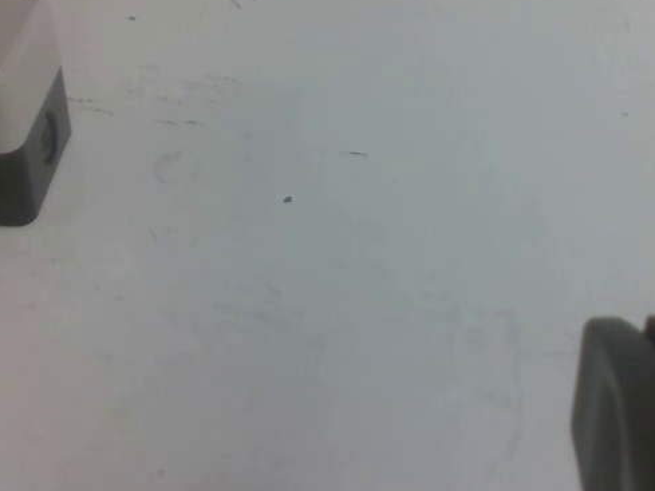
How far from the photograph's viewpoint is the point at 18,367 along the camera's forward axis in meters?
0.270

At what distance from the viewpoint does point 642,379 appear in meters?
0.085

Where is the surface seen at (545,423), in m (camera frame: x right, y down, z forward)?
(0.071, 0.058, 0.266)

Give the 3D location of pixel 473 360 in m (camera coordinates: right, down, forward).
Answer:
(0.051, 0.040, 0.284)

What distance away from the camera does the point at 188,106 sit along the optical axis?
1.282 ft

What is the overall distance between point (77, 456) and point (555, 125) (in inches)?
10.64

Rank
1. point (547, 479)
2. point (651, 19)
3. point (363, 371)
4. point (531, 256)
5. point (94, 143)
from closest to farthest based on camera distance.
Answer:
point (547, 479) → point (363, 371) → point (531, 256) → point (94, 143) → point (651, 19)

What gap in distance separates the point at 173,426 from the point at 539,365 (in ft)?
0.412

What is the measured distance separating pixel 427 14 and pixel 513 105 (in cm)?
10.1

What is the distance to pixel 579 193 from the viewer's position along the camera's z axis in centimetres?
35.8

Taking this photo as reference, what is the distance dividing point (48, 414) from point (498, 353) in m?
0.151

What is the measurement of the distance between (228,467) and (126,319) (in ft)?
0.236

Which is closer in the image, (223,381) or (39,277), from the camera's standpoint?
(223,381)

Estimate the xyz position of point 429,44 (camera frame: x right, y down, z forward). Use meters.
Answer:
(0.057, -0.113, 0.451)

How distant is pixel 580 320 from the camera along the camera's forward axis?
301mm

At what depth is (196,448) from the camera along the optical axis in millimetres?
251

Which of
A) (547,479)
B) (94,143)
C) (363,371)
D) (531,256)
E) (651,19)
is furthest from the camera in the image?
(651,19)

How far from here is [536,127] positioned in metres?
0.395

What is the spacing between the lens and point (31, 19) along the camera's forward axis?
307mm

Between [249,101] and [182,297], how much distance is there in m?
0.136

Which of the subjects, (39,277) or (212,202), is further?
(212,202)

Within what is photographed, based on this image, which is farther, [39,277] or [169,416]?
[39,277]

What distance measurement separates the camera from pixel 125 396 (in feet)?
0.866
